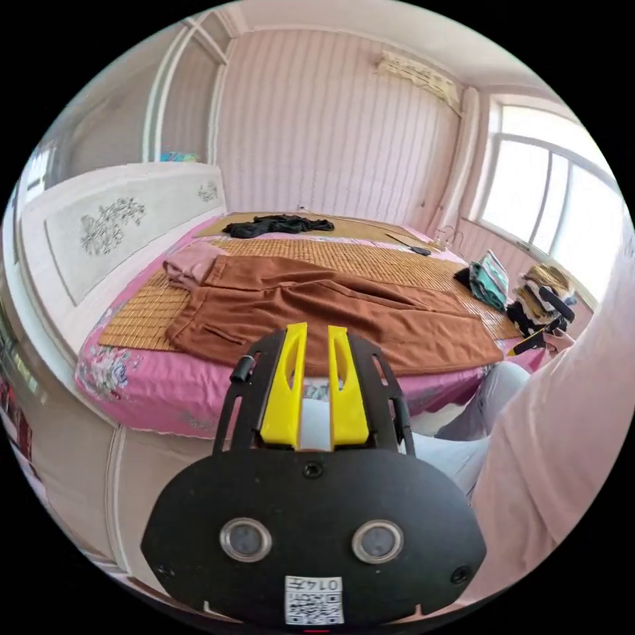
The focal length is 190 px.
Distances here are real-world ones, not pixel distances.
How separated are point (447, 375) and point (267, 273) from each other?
2.181 feet

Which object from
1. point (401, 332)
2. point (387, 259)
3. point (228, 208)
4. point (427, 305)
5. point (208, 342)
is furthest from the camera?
point (228, 208)

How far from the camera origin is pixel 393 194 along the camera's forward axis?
190.3cm

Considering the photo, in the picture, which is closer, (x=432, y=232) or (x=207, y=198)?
(x=207, y=198)

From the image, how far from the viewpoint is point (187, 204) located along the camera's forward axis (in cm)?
98.8

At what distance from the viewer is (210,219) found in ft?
4.54

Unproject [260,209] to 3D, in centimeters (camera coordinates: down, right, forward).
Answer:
(-134.3, -68.4, 187.5)

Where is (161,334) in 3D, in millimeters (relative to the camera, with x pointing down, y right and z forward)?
(28, -443, 410)

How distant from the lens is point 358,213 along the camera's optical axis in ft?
6.75

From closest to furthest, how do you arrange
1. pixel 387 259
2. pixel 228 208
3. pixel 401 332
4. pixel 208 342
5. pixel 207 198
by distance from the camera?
pixel 208 342
pixel 401 332
pixel 387 259
pixel 207 198
pixel 228 208

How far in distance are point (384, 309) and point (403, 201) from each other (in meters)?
2.27

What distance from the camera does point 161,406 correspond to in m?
0.34

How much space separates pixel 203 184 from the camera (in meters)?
1.16

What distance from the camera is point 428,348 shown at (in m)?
0.49

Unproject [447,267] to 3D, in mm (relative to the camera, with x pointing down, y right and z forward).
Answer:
(-415, 940, 1138)

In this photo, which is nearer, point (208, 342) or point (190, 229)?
point (208, 342)

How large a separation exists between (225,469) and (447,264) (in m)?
1.62

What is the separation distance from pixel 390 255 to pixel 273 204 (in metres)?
1.58

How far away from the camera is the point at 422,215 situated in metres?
2.10

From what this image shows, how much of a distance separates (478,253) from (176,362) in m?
2.74

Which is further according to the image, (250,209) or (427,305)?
(250,209)

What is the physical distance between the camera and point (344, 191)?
1.86 metres

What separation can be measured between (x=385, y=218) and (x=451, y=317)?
2057mm
